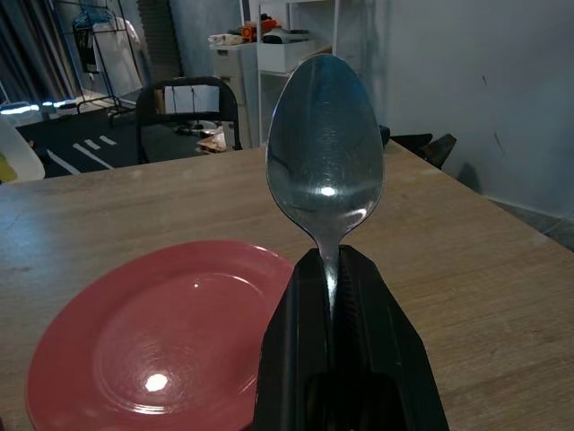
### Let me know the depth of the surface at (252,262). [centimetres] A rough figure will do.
35 centimetres.

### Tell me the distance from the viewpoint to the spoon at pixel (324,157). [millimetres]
122 millimetres.

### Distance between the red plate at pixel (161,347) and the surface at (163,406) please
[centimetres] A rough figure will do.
5 centimetres.

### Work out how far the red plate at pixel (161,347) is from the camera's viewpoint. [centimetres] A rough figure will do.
28 centimetres.

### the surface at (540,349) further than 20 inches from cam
No.

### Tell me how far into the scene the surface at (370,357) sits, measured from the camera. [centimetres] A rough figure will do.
7 centimetres.

